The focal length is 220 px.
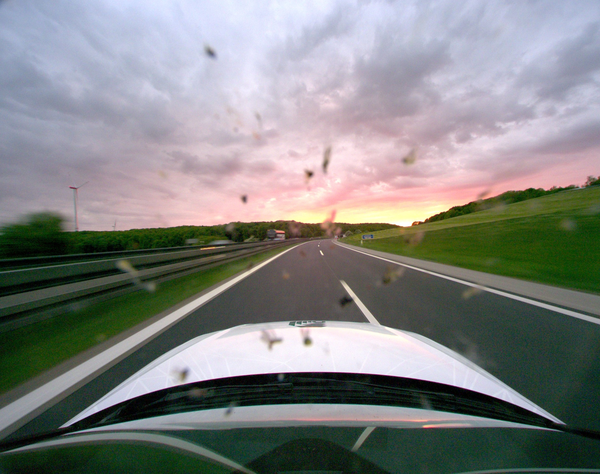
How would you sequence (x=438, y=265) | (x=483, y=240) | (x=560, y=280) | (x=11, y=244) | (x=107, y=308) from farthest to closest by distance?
(x=483, y=240) > (x=11, y=244) > (x=438, y=265) > (x=560, y=280) > (x=107, y=308)

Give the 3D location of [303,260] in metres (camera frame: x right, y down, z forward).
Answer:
(-0.03, 1.57, 14.11)

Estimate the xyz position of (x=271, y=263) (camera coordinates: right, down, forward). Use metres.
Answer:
(-1.96, 1.60, 13.30)

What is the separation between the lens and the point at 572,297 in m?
5.33

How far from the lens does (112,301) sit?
186 inches

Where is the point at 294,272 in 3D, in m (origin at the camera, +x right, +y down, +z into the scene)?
(-0.42, 1.55, 9.50)

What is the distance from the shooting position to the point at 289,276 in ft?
28.3

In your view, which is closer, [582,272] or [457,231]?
[582,272]

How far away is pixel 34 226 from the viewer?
60.3ft

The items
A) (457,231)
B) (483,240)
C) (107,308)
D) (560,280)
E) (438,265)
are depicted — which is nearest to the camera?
(107,308)

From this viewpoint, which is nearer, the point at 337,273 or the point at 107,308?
the point at 107,308

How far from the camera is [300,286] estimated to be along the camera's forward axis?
6.85 meters

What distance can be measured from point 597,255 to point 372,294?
14584 millimetres

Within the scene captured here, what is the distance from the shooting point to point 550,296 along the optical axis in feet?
17.7

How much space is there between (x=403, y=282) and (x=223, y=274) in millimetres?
6604

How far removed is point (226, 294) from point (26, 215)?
78.5ft

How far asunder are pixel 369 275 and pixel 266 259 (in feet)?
27.5

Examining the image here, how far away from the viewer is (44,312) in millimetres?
3112

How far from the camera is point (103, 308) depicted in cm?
435

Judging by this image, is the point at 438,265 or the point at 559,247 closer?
the point at 438,265

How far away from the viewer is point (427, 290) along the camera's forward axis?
20.3ft

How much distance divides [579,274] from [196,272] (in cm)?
1275

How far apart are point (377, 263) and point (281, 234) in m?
59.4
